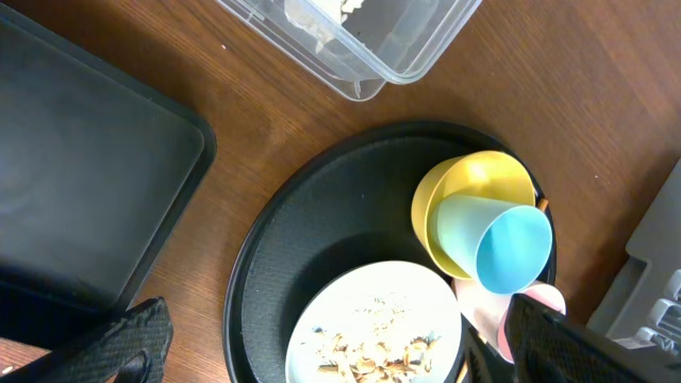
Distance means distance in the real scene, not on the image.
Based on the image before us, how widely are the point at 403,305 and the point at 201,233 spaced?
0.21 metres

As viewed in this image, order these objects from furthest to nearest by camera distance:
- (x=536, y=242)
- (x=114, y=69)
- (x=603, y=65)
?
(x=603, y=65) → (x=536, y=242) → (x=114, y=69)

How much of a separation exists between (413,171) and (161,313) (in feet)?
0.91

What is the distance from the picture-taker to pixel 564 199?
16.16 inches

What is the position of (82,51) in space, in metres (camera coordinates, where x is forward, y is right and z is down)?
(0.231, -0.175, -0.095)

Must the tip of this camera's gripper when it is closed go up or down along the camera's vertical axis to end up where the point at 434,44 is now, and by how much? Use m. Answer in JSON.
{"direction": "up", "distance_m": 0.123}

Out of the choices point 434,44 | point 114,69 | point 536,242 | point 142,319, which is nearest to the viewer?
point 142,319

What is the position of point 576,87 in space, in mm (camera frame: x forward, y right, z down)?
(386, 265, -118)

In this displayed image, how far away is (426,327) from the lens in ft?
1.20

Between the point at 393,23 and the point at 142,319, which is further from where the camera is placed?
the point at 393,23

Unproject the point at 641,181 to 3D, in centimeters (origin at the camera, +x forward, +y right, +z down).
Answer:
(44.9, 39.3, -1.5)

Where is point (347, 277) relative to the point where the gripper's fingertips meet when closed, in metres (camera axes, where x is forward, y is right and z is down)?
(0.226, 0.006, 0.045)

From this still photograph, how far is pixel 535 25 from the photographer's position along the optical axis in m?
0.35

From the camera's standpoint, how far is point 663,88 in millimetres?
430

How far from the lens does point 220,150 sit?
0.917ft

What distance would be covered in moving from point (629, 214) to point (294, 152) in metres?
0.46

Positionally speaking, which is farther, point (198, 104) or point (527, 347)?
point (198, 104)

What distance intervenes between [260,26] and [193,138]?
4.03 inches

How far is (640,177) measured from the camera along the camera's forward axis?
447mm

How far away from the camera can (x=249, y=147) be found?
11.26 inches

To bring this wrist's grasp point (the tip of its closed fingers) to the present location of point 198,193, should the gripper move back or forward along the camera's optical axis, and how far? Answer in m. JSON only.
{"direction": "forward", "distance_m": 0.184}

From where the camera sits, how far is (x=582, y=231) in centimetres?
43.0

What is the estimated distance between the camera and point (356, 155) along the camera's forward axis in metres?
0.31

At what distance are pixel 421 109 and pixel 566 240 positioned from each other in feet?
0.86

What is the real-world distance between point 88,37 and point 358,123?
0.21 metres

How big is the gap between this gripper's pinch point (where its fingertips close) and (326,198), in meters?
0.22
